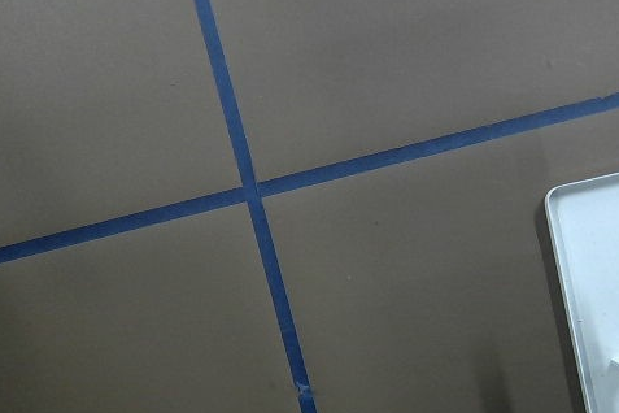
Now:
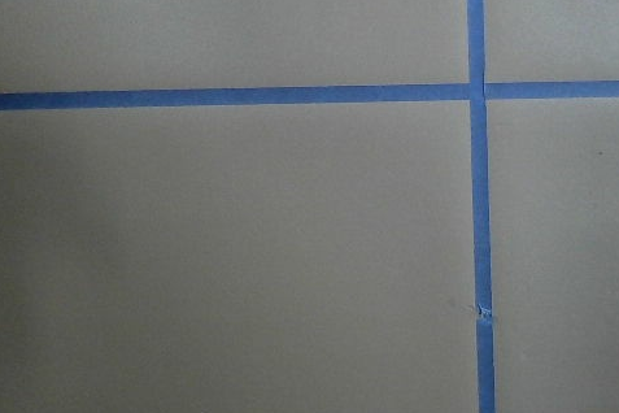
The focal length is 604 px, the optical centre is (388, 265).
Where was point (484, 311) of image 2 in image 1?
[303, 387]
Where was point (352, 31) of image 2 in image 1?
[126, 163]
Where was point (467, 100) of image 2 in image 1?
[245, 202]
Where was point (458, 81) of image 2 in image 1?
[232, 186]
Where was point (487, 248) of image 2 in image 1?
[293, 331]
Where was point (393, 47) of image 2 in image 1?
[166, 169]
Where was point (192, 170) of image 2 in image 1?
[19, 319]
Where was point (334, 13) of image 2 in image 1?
[106, 151]
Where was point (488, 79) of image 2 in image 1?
[259, 179]
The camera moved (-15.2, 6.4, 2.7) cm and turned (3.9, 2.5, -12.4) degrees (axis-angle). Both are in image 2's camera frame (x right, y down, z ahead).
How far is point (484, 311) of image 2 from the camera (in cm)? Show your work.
Same point in image 1: (303, 387)
Lens distortion: small
Corrected for the turn = (303, 387) rotated by (-3.9, -2.5, 12.4) degrees = (245, 407)
Shift in x = 245 - 484 = -239 px
Pixels from centre = 245 - 388 = -143 px
Depth = (focal length · move right - pixels from centre · move ahead) / shift = (604 · (-15.2) - (-143) · 2.7) / (-239) = (-9180.8 - (-386.1)) / (-239) = -8794.7 / (-239) = 36.8 cm
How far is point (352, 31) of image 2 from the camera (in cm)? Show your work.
Same point in image 1: (126, 163)
Lens distortion: small
Corrected for the turn = (126, 163) rotated by (-3.9, -2.5, 12.4) degrees = (122, 146)
Shift in x = 122 - 352 = -230 px
Pixels from centre = 122 - 388 = -266 px
Depth = (focal length · move right - pixels from centre · move ahead) / shift = (604 · (-15.2) - (-266) · 2.7) / (-230) = (-9180.8 - (-718.2)) / (-230) = -8462.6 / (-230) = 36.8 cm
